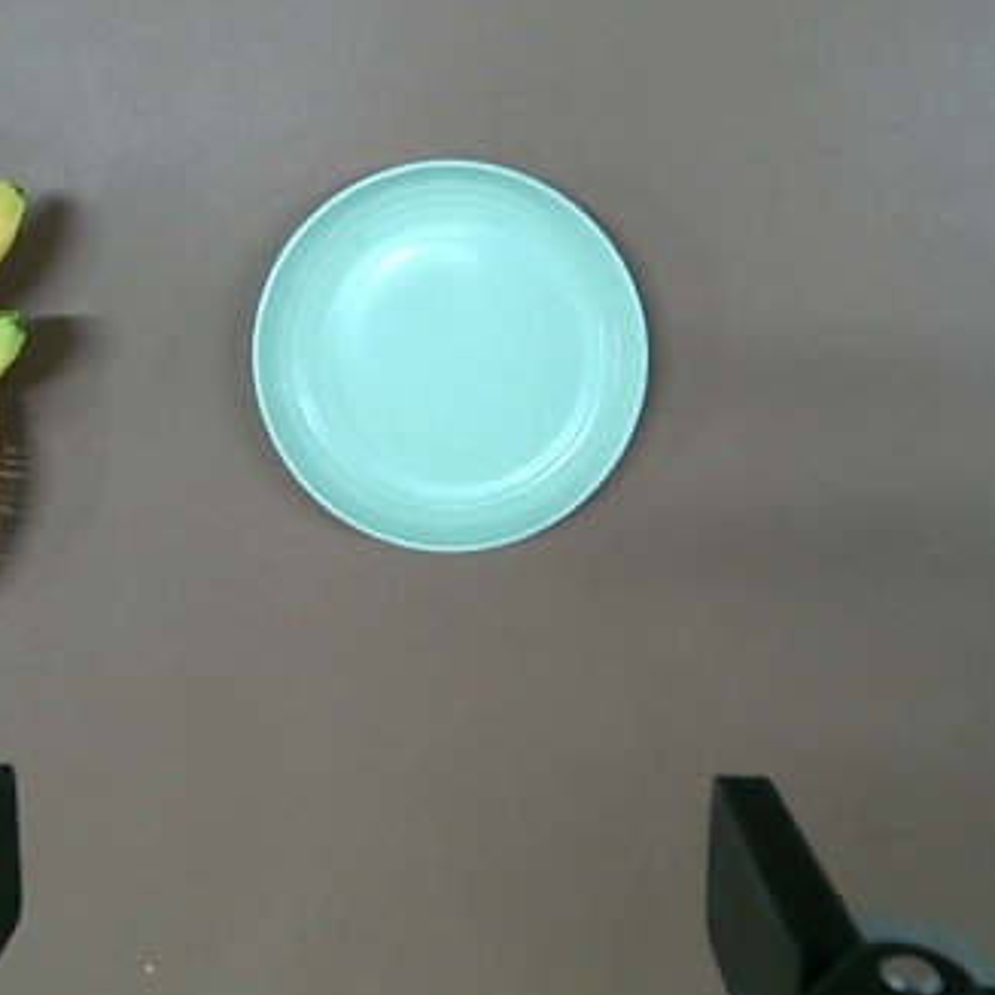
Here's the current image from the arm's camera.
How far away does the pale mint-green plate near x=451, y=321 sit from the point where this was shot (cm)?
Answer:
61 cm
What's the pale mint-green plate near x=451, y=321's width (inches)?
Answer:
8 in
